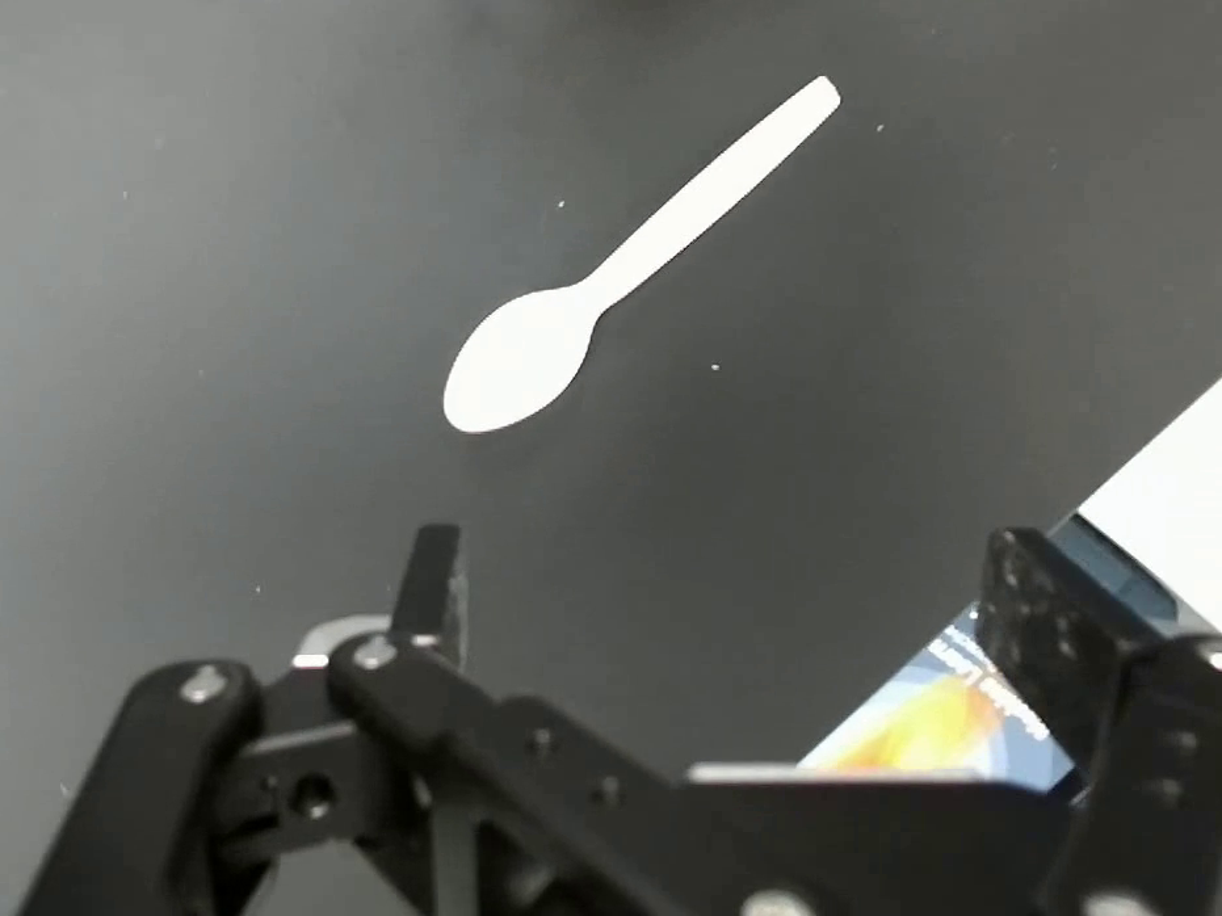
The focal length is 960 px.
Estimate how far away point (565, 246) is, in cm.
29.1
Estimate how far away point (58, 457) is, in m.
0.31
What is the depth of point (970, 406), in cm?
31.1
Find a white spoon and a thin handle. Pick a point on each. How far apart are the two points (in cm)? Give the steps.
White spoon: pixel (528, 343), depth ≈ 30.0 cm
Thin handle: pixel (750, 159), depth ≈ 28.4 cm
Difference in the image plane ≈ 8.4 cm
Depth difference = 30.0 − 28.4 = 1.6 cm
Straight-line distance = √(difference in the image plane² + depth difference²) = √(8.4² + 1.6²) = 8.6 cm
